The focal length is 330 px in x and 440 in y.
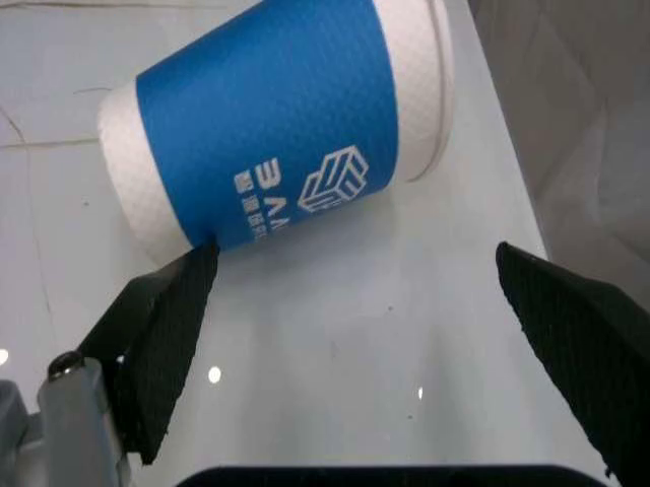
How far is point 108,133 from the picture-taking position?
0.10 meters

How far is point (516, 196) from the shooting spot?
0.595ft

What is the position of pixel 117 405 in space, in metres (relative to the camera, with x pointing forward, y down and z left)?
(0.069, 0.026, 0.044)

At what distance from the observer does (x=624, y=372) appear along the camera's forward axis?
0.231 feet

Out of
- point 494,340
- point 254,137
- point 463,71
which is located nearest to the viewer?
point 254,137

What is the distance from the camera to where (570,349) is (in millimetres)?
85

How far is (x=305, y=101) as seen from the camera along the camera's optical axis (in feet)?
0.33

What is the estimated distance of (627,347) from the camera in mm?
69

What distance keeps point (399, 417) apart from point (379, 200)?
0.08 meters

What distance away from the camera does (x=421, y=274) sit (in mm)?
154

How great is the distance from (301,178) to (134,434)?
71 millimetres

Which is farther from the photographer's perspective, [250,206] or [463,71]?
[463,71]

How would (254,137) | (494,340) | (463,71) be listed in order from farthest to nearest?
(463,71)
(494,340)
(254,137)

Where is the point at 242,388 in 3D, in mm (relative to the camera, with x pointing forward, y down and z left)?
(125, 42, 31)

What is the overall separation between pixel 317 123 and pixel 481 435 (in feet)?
0.35

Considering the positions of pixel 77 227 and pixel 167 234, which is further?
pixel 77 227

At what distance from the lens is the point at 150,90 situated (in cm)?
10.8

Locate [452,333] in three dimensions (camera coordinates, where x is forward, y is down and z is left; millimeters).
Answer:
(141, 30, -57)

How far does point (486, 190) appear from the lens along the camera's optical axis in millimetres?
182

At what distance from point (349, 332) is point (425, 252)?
5.1 centimetres

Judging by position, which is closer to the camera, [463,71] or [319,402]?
[319,402]

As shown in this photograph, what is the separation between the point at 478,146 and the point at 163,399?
0.20 meters

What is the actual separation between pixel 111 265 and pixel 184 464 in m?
0.08
